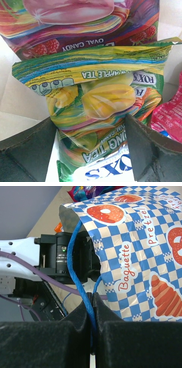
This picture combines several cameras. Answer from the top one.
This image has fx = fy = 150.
**How far in front of the tool tip does the purple packet at (82, 23) sit along the gripper's pointing direction, ignoring sideways offset, in centimeters?**
1.6 cm ahead.

**Robot, how far are your fingertips from the green packet at (100, 95), in centimeters?**
approx 4.5 cm

